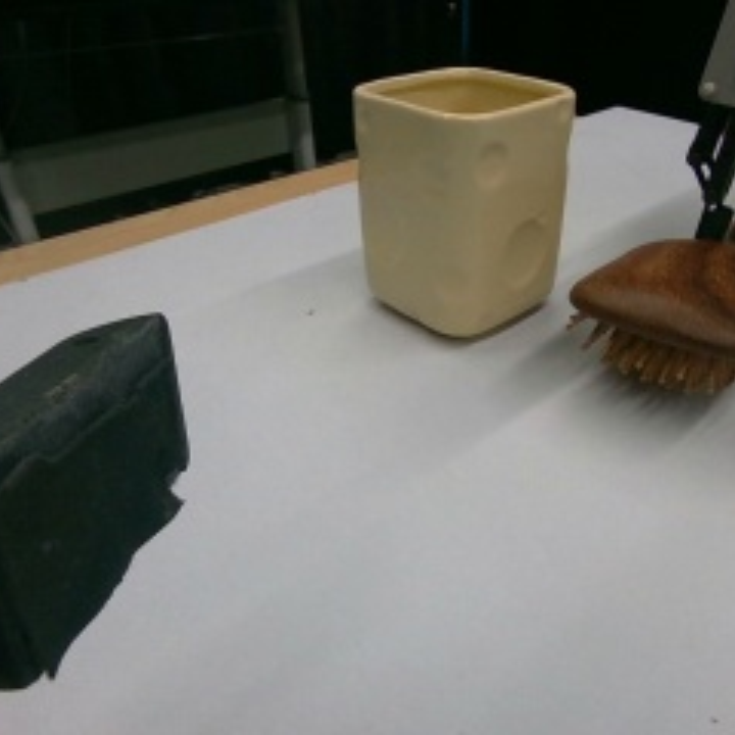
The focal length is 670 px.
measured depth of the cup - 10.5 inches.
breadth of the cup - 3.8 inches.
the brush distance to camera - 10.3 inches.
